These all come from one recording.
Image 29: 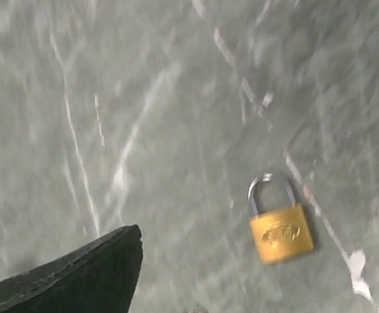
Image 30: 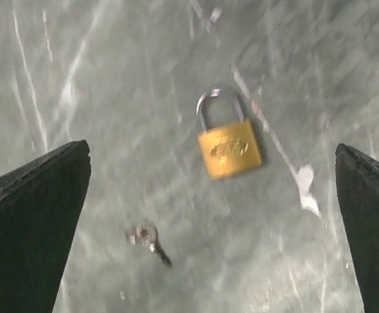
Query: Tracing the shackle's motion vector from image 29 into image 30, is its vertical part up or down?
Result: up
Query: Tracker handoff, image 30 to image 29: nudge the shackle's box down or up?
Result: down
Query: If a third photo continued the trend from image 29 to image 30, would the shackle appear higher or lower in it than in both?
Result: higher
